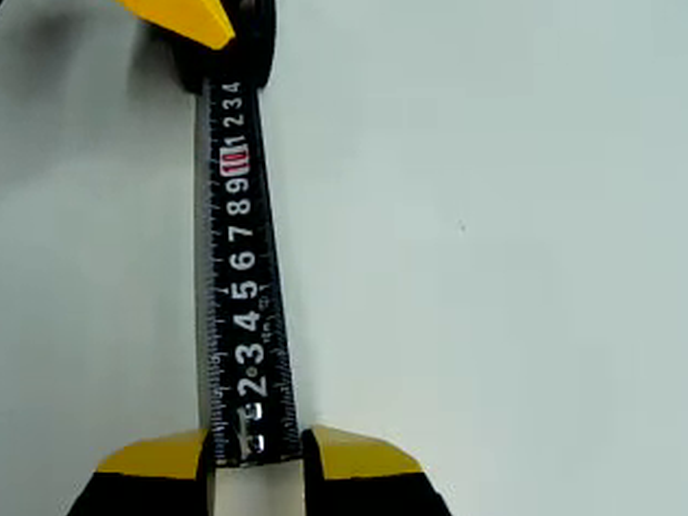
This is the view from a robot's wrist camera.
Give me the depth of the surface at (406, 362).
149 millimeters
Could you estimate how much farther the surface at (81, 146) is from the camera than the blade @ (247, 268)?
27 millimeters
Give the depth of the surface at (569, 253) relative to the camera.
179 millimeters
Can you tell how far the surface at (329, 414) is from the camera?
138 millimeters
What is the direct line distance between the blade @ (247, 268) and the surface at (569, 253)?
131 millimeters
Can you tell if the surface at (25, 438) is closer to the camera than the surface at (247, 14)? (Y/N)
Y
